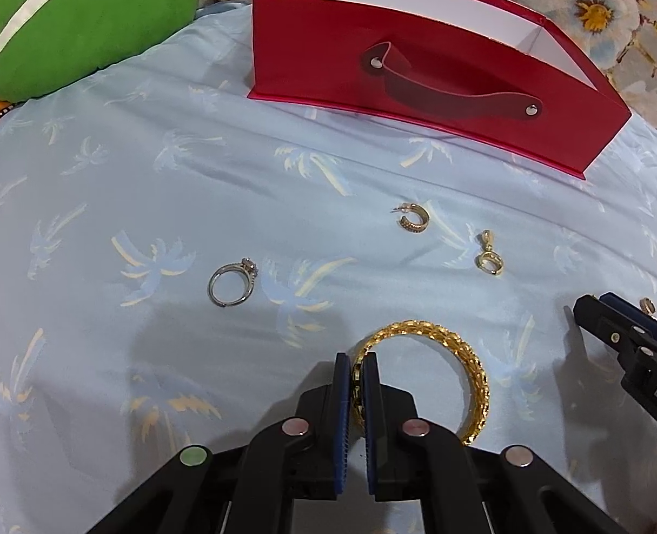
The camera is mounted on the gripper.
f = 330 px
Operator: the depth at the spot at (x=564, y=154)? Use centimeters.
Robot: 23.8
Operator: Could you check which is nearer to the camera, the spot at (x=472, y=382) or the bed sheet at (x=86, y=206)?
Robot: spot at (x=472, y=382)
Operator: Camera distance of the spot at (x=172, y=428)? Use centimeters.
Robot: 10.7
Operator: please estimate depth for the spot at (x=422, y=62)
Use centimeters.
Robot: 20.1
Operator: The bed sheet at (x=86, y=206) is how far from the spot at (x=230, y=387)? Use centimeters.
Robot: 14.6
Operator: Could you estimate how far the spot at (x=230, y=387) is from the camera? Use centimeters.
Robot: 12.0
